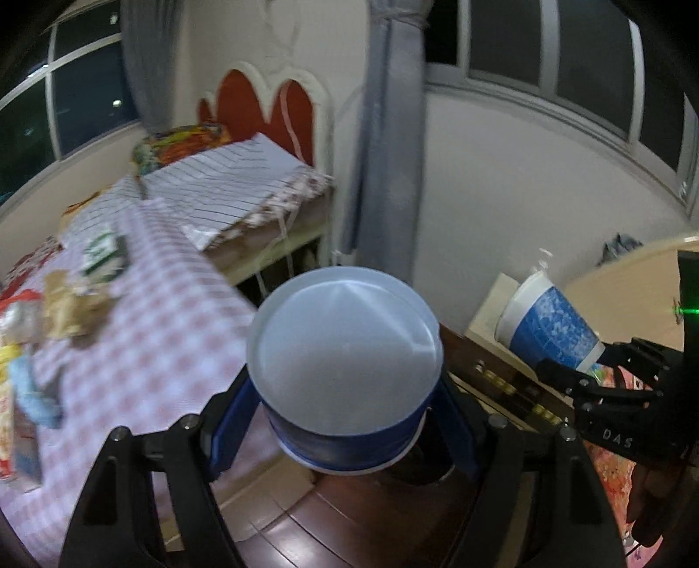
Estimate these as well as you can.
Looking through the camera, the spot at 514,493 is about 4.2 centimetres away.
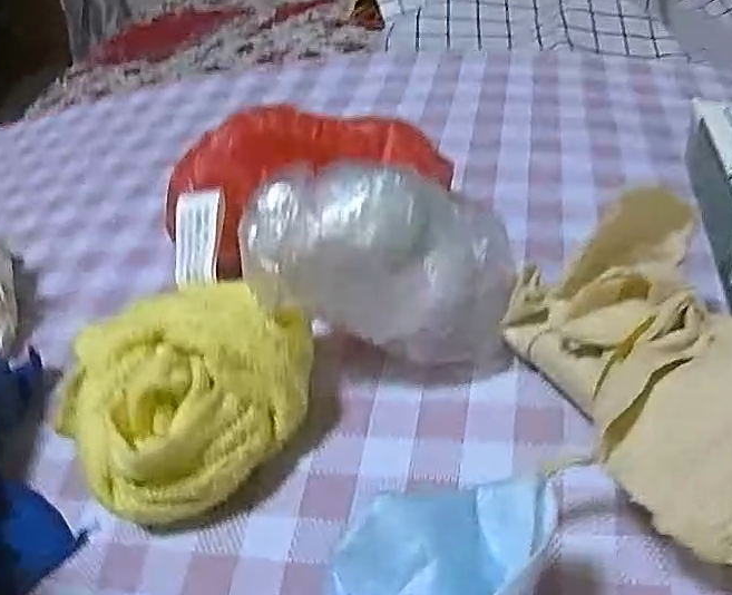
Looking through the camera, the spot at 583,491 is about 17.2 centimetres away.
